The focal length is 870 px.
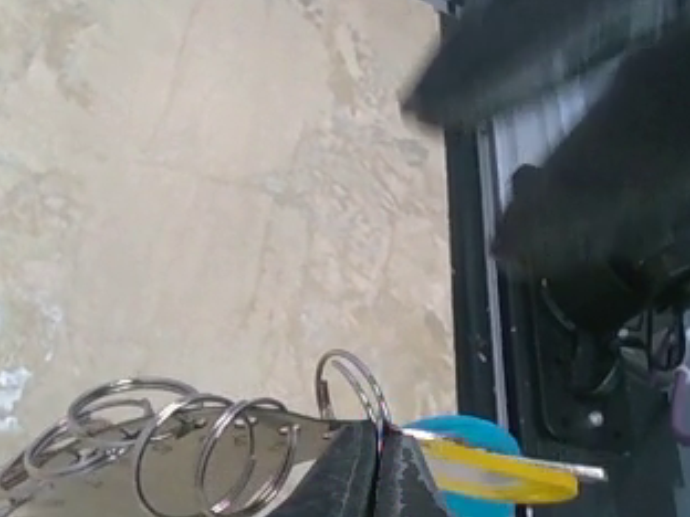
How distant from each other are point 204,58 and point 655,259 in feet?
0.918

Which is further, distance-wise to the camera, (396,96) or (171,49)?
(396,96)

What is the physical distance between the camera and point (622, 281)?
0.484 metres

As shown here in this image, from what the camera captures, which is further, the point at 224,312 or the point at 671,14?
the point at 224,312

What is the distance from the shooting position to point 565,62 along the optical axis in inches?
4.30

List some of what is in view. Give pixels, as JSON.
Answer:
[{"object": "keyring", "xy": [149, 454]}, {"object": "yellow key", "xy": [494, 469]}, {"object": "blue tag", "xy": [467, 436]}]

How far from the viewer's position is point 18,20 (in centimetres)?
46.5

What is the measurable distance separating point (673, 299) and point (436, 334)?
0.440ft

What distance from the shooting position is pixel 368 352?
465mm

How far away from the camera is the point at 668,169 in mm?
117

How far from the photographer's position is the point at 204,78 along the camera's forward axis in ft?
1.664

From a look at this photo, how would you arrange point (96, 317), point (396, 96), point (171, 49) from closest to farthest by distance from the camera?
point (96, 317) < point (171, 49) < point (396, 96)

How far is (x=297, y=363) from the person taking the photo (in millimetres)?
439

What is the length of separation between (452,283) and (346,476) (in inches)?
16.20

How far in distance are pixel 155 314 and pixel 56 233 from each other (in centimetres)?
5.9

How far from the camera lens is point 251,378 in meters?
0.423

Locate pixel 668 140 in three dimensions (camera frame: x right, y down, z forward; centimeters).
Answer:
(4.6, -1.7, 11.9)

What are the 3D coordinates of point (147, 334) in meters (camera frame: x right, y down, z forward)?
(-0.091, 0.036, 0.410)
